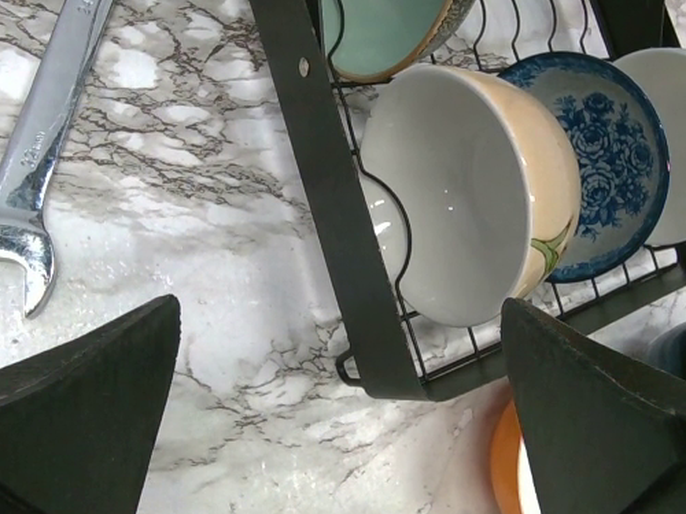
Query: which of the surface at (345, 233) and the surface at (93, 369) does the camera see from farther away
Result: The surface at (345, 233)
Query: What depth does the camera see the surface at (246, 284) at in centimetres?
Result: About 26.8 cm
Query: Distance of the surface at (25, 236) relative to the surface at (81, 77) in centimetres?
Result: About 7.8 cm
